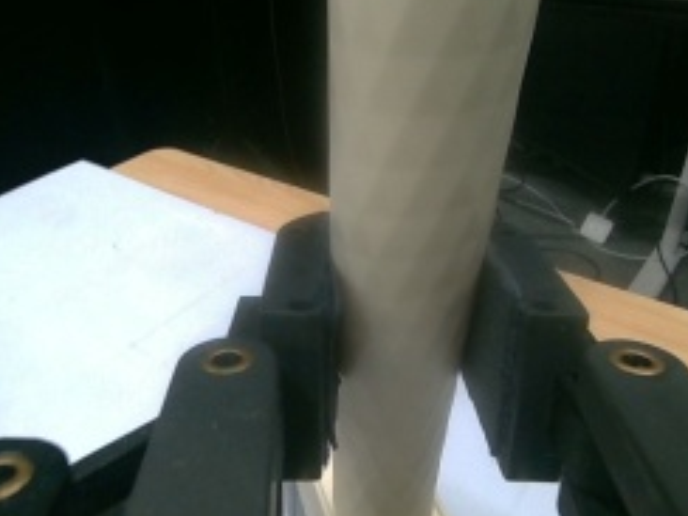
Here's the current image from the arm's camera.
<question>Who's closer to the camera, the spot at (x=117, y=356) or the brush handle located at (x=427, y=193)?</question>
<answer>The brush handle located at (x=427, y=193)</answer>
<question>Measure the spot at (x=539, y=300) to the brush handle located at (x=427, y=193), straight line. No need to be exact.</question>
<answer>About 20 millimeters</answer>
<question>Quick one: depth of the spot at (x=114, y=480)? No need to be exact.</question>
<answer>About 69 millimeters</answer>
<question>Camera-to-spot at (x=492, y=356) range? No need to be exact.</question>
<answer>About 85 millimeters</answer>
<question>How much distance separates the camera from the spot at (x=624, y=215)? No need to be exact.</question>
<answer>About 1681 millimeters</answer>
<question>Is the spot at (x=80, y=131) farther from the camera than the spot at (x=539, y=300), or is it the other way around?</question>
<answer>The spot at (x=80, y=131)</answer>
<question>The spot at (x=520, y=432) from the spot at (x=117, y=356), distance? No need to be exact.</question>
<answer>About 341 millimeters</answer>
